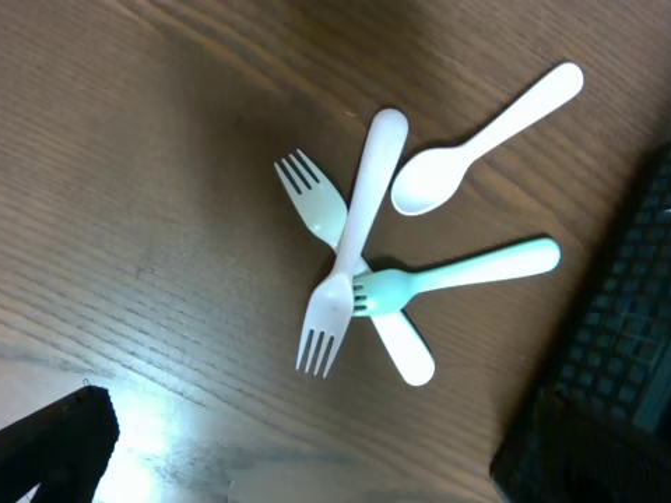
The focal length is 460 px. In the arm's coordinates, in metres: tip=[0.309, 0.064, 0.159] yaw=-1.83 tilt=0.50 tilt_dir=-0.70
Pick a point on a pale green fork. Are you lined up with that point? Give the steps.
Pale green fork: at (316, 210)
Going straight down, the gripper lands at: (250, 307)
Offset right in the picture ≈ 0.037 m
Offset up in the picture ≈ 0.056 m
Picture right, in the arm's axes = (cos(yaw), sin(yaw)) = (cos(-1.83), sin(-1.83)) = (-0.256, -0.967)
Picture up, in the arm's axes = (-sin(yaw), cos(yaw)) = (0.967, -0.256)
Move = offset right · picture right + offset up · picture up = 0.037 · (-0.256, -0.967) + 0.056 · (0.967, -0.256) = (0.045, -0.050) m
Goal = tip + move = (0.309, 0.064) + (0.045, -0.050) = (0.354, 0.014) m
Distance to move = √(0.045² + (-0.050)²) = 0.067 m
Lined up (within 0.02 m)? 0.067 ≥ 0.02, so no
